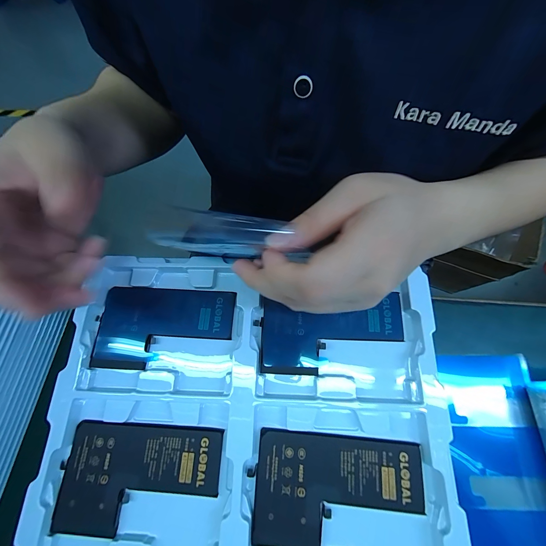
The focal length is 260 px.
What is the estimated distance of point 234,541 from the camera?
159mm

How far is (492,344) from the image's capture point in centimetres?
24.5

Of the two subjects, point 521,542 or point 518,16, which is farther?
point 521,542

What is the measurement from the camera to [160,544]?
0.552ft

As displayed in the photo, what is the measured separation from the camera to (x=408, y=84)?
0.151m

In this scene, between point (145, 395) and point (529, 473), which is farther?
point (529, 473)

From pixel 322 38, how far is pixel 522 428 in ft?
1.145

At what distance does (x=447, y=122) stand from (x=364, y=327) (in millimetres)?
146

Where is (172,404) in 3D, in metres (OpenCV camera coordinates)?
(-0.073, 0.097, 0.188)

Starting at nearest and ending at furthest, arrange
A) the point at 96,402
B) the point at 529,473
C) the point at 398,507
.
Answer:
the point at 398,507, the point at 96,402, the point at 529,473

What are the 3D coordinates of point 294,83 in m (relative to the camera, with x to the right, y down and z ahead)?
(0.013, -0.117, 0.158)

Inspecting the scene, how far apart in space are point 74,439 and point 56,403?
0.096 ft

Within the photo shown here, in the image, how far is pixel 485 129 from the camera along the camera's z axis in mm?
159

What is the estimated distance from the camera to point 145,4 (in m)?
0.160

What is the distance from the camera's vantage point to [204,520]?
0.561 feet

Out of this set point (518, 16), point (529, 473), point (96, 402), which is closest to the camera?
point (518, 16)

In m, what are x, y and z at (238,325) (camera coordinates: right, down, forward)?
(-0.028, 0.043, 0.211)

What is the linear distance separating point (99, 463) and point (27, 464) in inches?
5.57

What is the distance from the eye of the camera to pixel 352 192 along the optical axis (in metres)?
0.144

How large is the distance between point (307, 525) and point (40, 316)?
28.5 cm

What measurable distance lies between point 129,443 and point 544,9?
0.340 metres

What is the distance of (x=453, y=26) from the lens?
0.130 m

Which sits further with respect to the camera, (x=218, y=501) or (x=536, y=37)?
(x=218, y=501)
